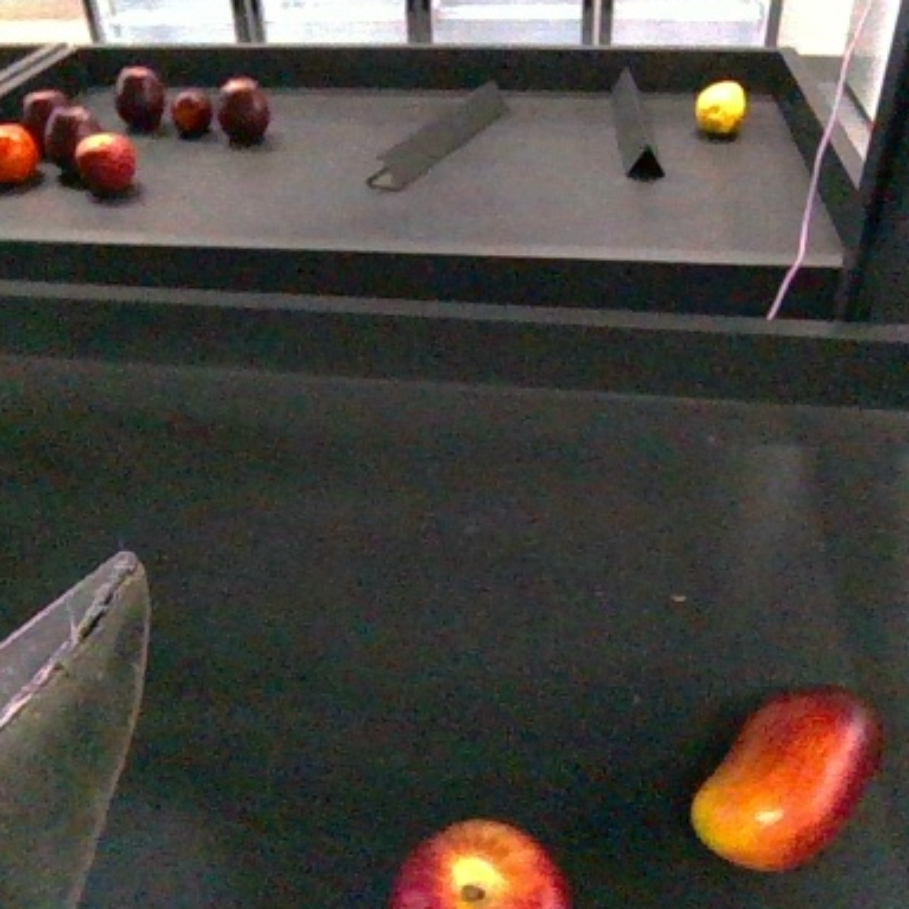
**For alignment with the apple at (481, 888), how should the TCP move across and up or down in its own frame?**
right by 0.2cm and down by 32.6cm

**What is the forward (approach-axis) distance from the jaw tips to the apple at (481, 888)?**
approximately 16.8cm

